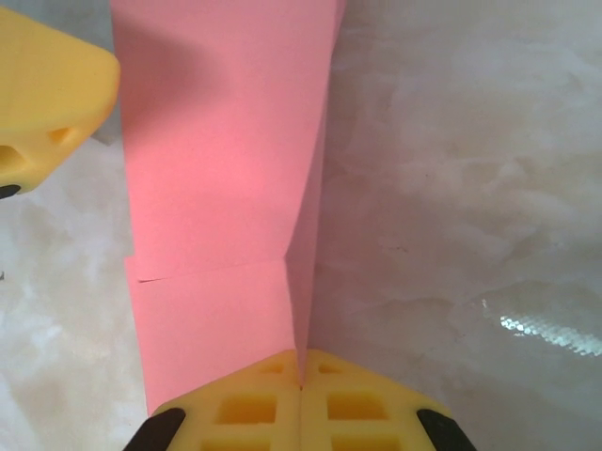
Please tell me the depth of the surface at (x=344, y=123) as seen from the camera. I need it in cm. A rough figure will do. 12 centimetres
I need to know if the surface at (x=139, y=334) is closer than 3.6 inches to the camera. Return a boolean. False
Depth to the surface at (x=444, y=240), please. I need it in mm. 105 millimetres
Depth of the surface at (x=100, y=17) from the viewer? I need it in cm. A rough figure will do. 15 centimetres
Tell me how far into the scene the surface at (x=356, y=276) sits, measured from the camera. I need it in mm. 111 millimetres
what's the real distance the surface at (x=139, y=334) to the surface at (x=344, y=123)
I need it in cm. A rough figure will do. 10 centimetres
